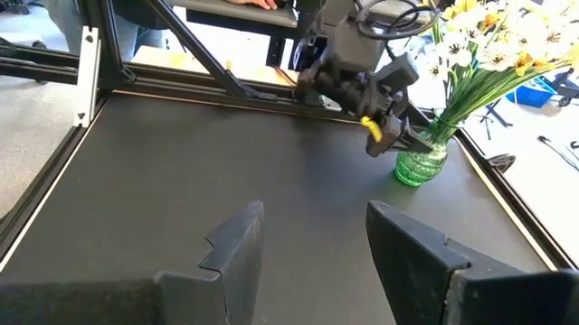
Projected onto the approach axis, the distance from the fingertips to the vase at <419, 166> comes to 36.1cm.
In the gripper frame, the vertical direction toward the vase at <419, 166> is down.
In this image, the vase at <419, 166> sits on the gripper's right.
